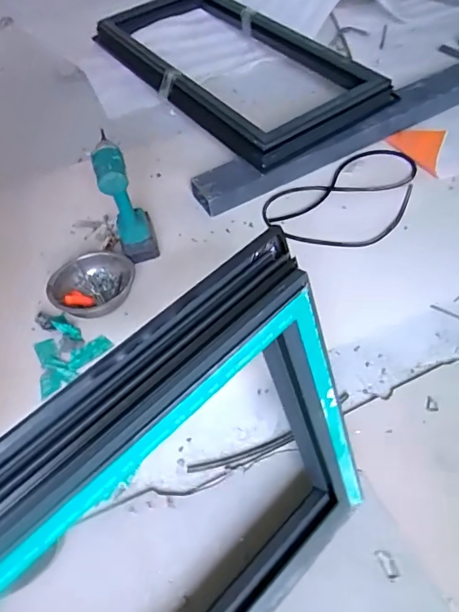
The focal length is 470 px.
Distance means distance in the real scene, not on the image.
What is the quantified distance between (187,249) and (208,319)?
2.374ft

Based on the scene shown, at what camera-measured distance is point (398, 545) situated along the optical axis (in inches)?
27.64

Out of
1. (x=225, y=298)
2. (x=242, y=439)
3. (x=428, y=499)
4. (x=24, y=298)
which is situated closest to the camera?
(x=225, y=298)

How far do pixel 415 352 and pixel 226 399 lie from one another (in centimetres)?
37.0

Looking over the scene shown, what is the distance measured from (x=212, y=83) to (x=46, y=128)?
1.991ft

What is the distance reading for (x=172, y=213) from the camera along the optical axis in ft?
3.916

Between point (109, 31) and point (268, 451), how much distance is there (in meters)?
1.506

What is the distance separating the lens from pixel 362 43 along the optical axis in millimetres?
1647

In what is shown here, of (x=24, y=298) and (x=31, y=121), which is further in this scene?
(x=31, y=121)

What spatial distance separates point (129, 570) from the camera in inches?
27.57

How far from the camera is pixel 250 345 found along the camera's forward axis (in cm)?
41.7

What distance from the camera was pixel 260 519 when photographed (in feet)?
2.410

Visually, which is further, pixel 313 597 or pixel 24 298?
pixel 24 298

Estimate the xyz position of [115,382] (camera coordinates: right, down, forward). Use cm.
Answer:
(-9.6, 6.4, 39.5)

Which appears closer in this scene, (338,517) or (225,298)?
(225,298)

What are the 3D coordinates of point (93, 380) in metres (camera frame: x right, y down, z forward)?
(-0.112, 0.061, 0.386)

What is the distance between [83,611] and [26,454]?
17.49 inches

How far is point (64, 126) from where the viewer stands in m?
1.555

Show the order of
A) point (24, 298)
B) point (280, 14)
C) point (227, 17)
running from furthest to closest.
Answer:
point (280, 14) → point (227, 17) → point (24, 298)

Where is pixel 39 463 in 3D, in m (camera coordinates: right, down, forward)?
(-0.144, 0.119, 0.357)

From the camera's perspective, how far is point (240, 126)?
120.4 centimetres

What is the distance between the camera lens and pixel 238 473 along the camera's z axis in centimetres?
78.7

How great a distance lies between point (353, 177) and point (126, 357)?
38.15 inches
